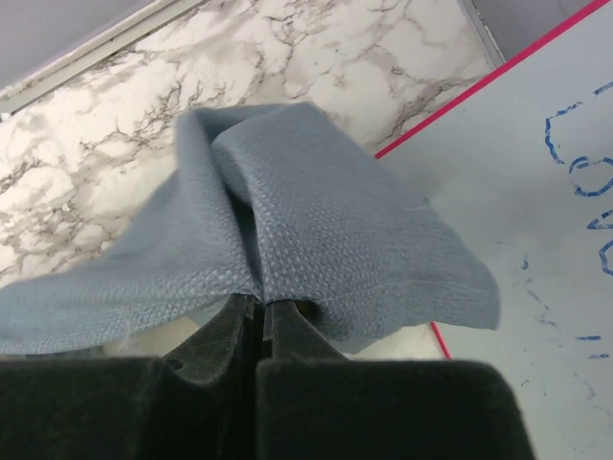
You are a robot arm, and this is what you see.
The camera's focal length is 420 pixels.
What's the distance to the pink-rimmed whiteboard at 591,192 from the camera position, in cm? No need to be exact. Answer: 28
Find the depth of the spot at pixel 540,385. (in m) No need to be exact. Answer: 0.35
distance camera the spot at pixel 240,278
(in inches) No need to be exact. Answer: 5
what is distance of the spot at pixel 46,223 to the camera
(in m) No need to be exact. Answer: 0.51
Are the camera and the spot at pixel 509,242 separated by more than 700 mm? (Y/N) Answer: N
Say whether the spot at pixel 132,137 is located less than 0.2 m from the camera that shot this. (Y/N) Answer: N
